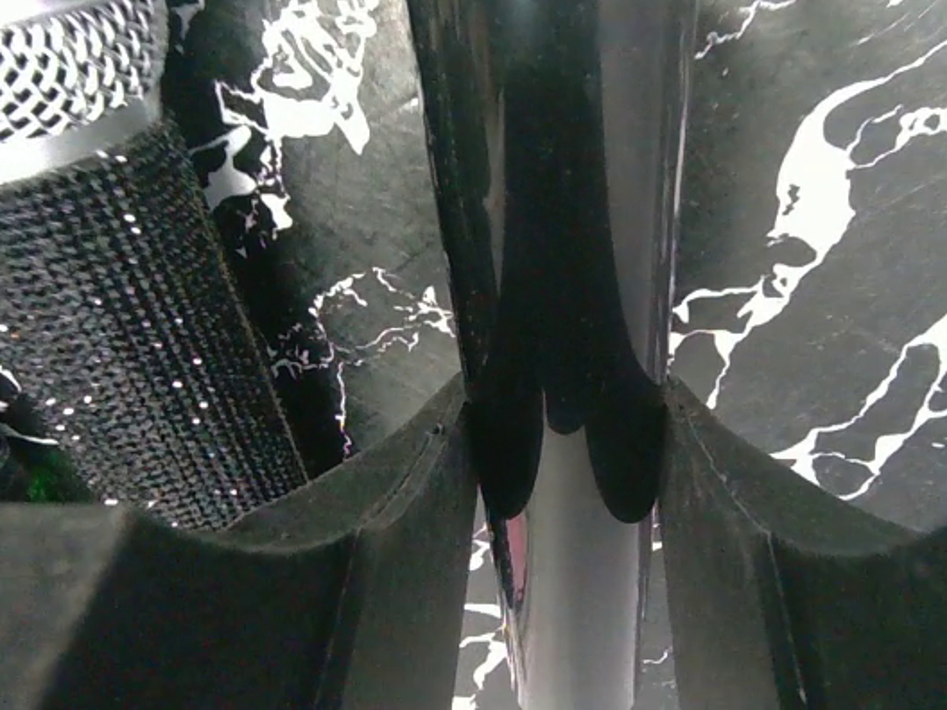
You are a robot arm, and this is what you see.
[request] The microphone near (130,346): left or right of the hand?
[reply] left
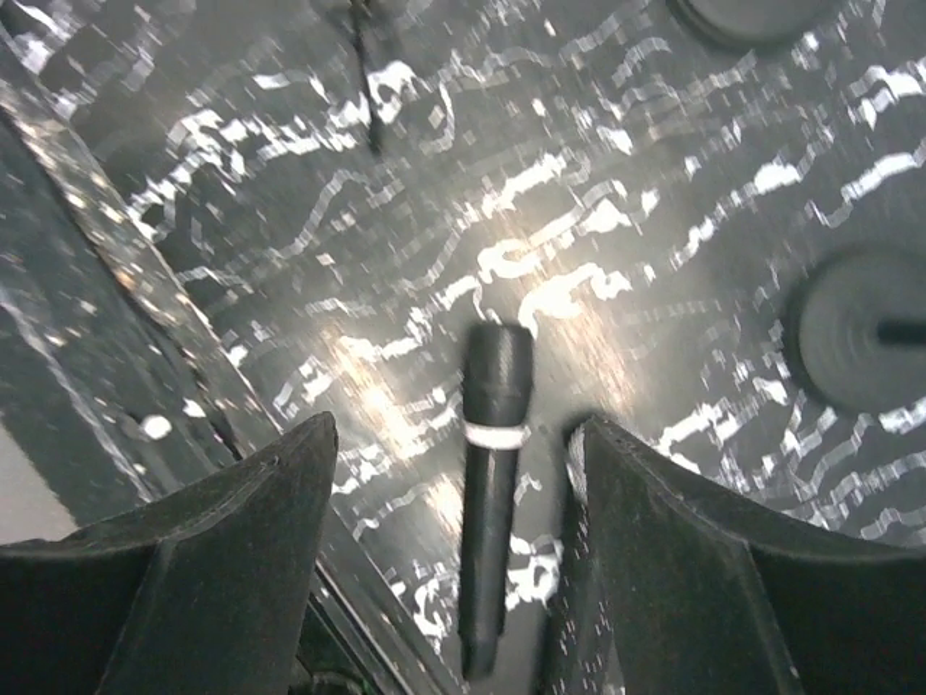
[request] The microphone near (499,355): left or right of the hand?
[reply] right
